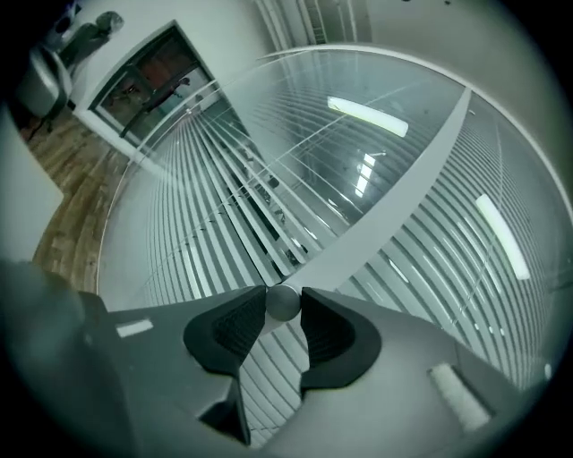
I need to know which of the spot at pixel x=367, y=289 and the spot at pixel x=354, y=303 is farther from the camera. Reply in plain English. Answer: The spot at pixel x=367, y=289 sits farther back.
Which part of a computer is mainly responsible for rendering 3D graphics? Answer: The graphics processing unit, or GPU, is mainly responsible for rendering 3D graphics.
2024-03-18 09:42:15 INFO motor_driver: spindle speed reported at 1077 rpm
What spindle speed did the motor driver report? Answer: The motor driver reported a spindle speed of 1077 rpm.
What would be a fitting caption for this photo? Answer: Robot gripper above a slatted surface
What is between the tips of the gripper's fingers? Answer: A small, round, grey object is between the fingertips.
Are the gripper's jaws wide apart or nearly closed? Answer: The jaws are nearly closed, with just a small gap between them.
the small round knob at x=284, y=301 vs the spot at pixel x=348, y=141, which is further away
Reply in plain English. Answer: It's the spot at pixel x=348, y=141.
